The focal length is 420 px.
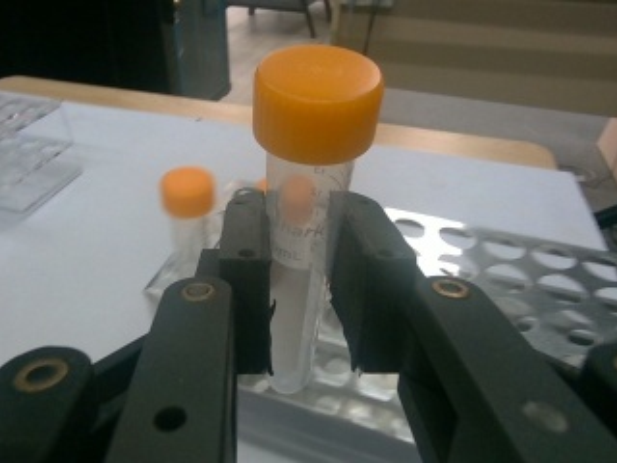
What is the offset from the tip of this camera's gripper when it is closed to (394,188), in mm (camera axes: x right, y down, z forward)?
(80, -47, 284)

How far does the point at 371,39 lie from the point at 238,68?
1.368 metres

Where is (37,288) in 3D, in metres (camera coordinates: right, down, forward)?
(-0.188, 0.040, 0.274)

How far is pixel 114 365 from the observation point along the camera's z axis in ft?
0.206

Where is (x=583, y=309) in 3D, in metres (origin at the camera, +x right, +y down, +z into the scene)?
(0.119, 0.034, 0.193)

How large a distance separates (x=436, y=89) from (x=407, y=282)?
1.587 metres

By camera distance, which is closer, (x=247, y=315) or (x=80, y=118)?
(x=247, y=315)

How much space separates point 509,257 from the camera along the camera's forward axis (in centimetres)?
21.7

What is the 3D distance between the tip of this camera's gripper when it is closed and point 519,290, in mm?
131

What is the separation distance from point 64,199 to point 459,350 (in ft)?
1.256

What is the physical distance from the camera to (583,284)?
205 mm

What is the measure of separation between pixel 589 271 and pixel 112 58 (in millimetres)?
1551

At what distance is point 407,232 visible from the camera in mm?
227

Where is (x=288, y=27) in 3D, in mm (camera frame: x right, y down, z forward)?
(-173, -1696, 3481)

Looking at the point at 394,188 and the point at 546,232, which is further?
the point at 394,188

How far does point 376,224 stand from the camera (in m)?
0.084

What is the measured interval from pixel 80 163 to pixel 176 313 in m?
0.400

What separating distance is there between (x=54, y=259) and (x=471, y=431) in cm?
32.1

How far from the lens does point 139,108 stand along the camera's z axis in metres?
0.551

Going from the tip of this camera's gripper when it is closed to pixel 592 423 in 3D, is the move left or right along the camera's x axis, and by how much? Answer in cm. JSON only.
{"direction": "right", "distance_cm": 3.3}

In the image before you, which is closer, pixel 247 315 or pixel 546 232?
pixel 247 315

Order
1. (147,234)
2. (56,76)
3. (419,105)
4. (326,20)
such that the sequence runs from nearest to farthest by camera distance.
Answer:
(147,234)
(56,76)
(419,105)
(326,20)

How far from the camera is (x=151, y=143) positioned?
0.441m

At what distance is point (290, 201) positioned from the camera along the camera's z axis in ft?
0.220

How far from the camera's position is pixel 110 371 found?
0.062 meters

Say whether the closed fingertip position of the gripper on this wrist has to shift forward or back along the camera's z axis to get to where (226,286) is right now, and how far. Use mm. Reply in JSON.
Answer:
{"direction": "back", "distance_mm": 40}

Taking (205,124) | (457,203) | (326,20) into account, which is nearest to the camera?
(457,203)
